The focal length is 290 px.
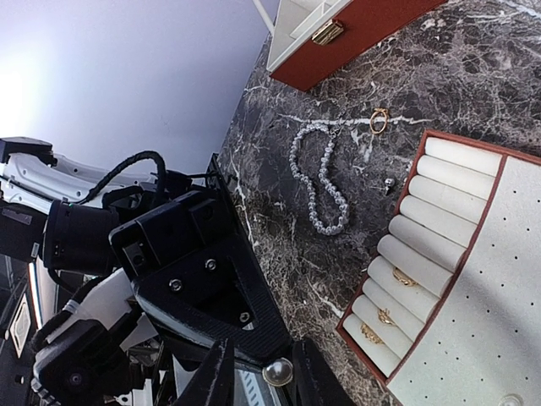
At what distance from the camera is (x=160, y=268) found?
5.80 inches

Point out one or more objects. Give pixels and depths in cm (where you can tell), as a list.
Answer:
- dark marble table (473, 76): 15.2 cm
- lone gold-coloured ring (379, 121)

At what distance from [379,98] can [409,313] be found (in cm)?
18.8

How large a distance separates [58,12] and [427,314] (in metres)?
0.843

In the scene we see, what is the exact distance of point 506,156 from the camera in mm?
111

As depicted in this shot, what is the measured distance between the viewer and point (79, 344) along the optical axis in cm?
11.2

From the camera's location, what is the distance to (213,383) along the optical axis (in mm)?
66

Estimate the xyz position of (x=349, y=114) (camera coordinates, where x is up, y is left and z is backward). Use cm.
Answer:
(9.1, -8.9, -27.7)

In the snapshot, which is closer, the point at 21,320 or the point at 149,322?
the point at 149,322

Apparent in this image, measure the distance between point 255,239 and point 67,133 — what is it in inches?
22.95

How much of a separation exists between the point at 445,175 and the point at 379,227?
77mm

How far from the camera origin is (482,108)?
0.145 m

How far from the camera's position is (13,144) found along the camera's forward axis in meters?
0.280

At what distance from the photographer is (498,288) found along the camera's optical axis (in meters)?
0.103

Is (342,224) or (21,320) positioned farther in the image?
(21,320)

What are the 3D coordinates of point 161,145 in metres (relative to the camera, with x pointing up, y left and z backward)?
(0.149, 0.262, -0.707)

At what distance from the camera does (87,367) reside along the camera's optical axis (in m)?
0.112

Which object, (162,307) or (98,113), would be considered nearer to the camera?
(162,307)
